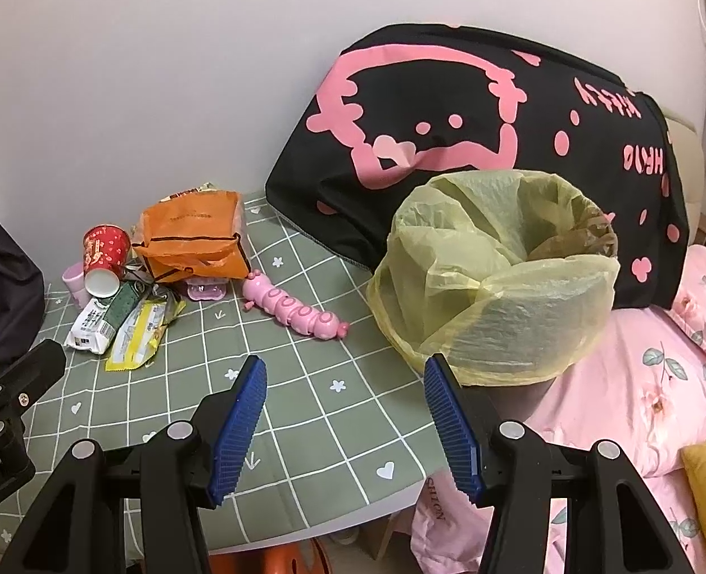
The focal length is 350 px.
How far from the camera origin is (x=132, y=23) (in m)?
0.293

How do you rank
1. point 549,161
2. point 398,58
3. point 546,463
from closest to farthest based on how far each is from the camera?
point 546,463, point 398,58, point 549,161

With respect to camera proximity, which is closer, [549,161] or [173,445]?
[173,445]

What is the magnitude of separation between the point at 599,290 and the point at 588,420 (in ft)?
0.960

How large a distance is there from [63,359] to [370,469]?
22.0 centimetres

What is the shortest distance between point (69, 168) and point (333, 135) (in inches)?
15.65

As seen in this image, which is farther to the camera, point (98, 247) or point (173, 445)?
point (98, 247)

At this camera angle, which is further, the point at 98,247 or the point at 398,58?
the point at 398,58

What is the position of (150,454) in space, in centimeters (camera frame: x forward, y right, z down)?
(6.3, -4.6, 3.9)

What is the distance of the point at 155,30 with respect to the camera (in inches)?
12.30

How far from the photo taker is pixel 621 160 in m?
0.518

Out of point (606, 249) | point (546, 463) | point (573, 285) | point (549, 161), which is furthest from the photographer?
point (549, 161)

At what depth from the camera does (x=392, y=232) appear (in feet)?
1.037

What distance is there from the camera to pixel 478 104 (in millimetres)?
398

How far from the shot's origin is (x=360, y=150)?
41.0 cm

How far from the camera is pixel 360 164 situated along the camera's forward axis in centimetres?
40.7

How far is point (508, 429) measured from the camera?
7.5 centimetres

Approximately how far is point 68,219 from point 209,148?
261 mm

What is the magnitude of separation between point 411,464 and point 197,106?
491 mm

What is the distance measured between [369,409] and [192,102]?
0.442 meters

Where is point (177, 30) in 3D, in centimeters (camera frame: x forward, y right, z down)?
(32.5, -23.3, -34.2)

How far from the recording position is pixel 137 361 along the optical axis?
0.325 meters

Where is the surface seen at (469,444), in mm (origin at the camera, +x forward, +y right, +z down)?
(74, 28, 38)
